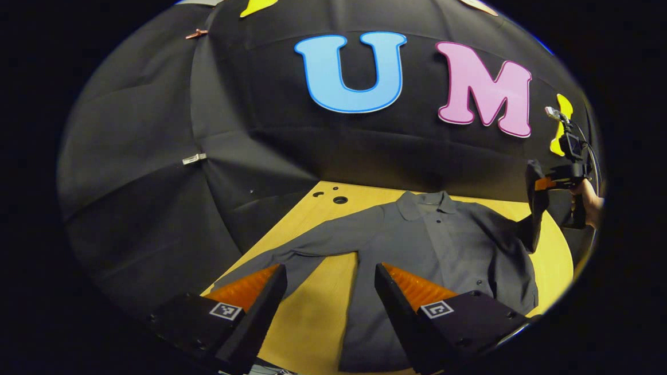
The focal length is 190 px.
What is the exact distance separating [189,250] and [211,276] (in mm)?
181

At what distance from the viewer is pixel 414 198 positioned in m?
0.61

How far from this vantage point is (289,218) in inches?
23.15

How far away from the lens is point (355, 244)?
1.469ft

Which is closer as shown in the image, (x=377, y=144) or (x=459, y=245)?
(x=459, y=245)

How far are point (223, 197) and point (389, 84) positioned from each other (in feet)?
2.53

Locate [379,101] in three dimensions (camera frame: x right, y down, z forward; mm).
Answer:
(138, -287, 472)

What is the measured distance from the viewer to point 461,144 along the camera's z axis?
1.535ft

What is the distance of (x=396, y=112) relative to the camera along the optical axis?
482mm

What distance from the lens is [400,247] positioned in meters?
0.42

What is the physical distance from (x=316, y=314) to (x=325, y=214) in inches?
14.36

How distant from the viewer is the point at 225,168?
661mm

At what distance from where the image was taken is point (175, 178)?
496 millimetres

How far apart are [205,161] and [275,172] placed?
0.31 metres

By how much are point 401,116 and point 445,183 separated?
319mm

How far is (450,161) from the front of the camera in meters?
0.52

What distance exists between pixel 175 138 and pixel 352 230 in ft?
2.40

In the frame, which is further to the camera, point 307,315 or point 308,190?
point 308,190

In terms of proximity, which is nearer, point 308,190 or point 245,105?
point 245,105

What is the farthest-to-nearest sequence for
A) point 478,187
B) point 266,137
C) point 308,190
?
point 308,190
point 266,137
point 478,187

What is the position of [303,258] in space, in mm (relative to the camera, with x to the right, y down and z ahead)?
(-72, 197, 416)

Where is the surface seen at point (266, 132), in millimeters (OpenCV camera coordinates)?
(-267, -250, 674)

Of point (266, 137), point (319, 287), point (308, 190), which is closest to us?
point (319, 287)
